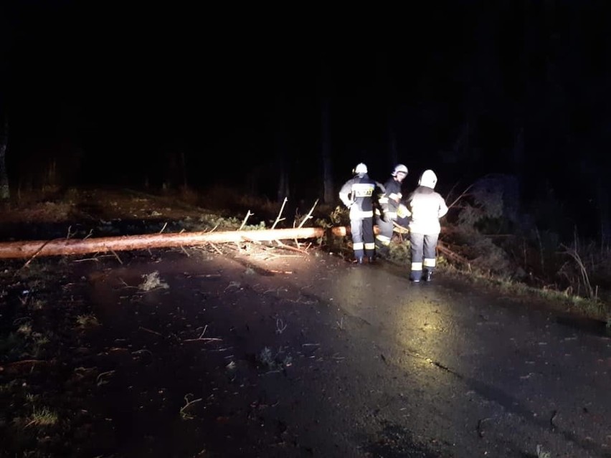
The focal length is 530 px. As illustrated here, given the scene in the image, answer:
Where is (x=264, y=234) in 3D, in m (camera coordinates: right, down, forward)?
(-0.71, 0.09, 9.30)

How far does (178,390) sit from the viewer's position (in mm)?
4254

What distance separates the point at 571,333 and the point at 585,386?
138cm

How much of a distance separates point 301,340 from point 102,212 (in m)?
11.9

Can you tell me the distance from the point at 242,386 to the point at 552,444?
7.65ft

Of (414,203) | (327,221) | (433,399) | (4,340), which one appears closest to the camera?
(433,399)

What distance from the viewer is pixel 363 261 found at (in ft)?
29.7

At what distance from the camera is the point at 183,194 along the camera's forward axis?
21.8 m

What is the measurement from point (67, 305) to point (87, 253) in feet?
9.76

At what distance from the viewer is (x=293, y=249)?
31.8ft

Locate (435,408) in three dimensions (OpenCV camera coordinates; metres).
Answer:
(1.00, 1.38, 4.04)

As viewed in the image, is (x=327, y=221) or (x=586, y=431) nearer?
(x=586, y=431)

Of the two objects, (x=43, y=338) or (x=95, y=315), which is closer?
(x=43, y=338)

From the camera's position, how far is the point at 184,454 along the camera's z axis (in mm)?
3398

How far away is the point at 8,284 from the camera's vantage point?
7117mm

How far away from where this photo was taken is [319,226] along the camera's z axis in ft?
37.4

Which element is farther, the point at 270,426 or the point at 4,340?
the point at 4,340

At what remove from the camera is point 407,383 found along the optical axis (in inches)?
175

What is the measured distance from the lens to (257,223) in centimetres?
1471

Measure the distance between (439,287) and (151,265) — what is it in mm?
4596

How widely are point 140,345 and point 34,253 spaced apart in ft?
11.0

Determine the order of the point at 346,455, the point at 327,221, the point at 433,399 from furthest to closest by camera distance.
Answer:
1. the point at 327,221
2. the point at 433,399
3. the point at 346,455

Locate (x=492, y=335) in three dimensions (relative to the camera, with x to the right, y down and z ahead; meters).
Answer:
(2.00, 1.13, 5.64)
